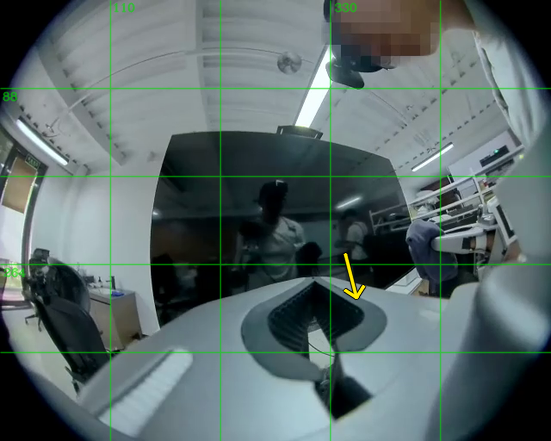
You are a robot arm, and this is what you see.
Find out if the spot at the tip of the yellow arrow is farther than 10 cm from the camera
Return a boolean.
False
